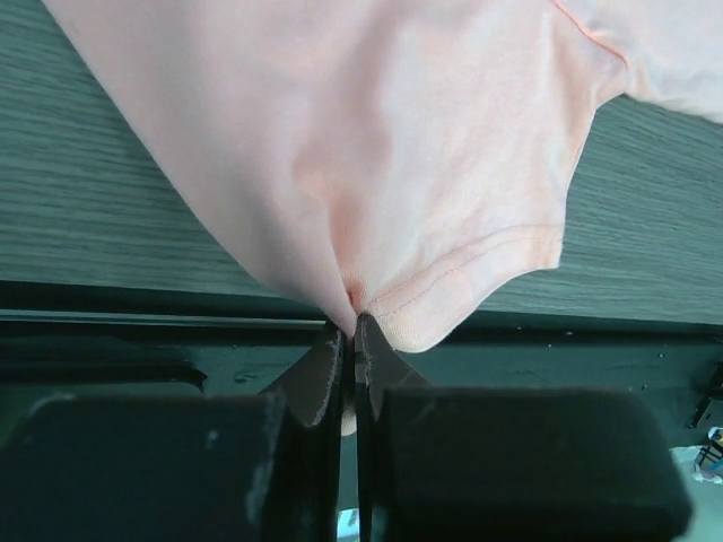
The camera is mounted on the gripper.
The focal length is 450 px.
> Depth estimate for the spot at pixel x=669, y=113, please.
Around 8 inches.
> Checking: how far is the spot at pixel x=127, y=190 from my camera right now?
Around 5 inches.
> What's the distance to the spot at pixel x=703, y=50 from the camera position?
Around 8 inches.
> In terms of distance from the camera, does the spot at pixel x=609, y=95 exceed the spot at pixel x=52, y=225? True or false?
True.
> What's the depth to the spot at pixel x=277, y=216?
Around 6 inches.
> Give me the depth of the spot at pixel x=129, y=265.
Around 6 inches.
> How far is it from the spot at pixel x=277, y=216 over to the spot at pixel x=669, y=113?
Around 8 inches.
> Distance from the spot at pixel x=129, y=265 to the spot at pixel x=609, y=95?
Around 8 inches.
